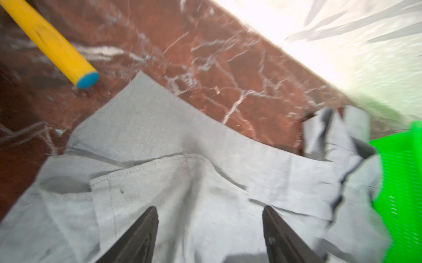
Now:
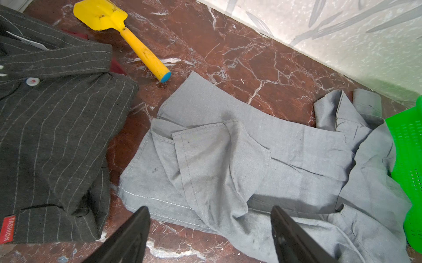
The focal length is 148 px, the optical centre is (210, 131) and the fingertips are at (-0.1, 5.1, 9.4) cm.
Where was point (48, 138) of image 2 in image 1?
out of view
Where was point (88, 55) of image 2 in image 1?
out of view
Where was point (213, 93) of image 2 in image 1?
[173, 107]
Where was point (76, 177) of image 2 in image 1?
out of view
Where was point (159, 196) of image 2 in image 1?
out of view
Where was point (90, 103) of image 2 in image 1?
out of view
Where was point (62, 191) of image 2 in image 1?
out of view
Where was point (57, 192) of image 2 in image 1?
out of view
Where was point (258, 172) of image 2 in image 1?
[229, 230]
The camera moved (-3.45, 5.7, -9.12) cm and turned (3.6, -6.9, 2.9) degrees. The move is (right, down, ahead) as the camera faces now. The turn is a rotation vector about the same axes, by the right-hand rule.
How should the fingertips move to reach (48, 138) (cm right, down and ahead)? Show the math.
Match in image 1: out of view, so can't triangulate
Depth ≈ 15.4 cm
Right of the camera = (x - centre x) · depth / focal length = (48 - 210) · 15.4 / 148 = -16.9 cm
Down from the camera = (y - centre y) · depth / focal length = (138 - 131) · 15.4 / 148 = 0.7 cm
Offset = (right, down, depth) - fingertips = (-16.9, 0.7, 15.4) - (-0.1, 5.1, 9.4) = (-16.8, -4.4, 6.0) cm
Would closing now pinch that exact spot? no
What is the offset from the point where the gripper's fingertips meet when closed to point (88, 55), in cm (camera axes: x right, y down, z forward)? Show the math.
Match in image 1: out of view, so can't triangulate
Depth ≈ 18.8 cm
Right of the camera ≈ -15.5 cm
Down from the camera ≈ -9.0 cm
Offset = (right, down, depth) - fingertips = (-15.5, -9.0, 18.8) - (-0.1, 5.1, 9.4) = (-15.4, -14.1, 9.4) cm
Would closing now pinch that exact spot? no
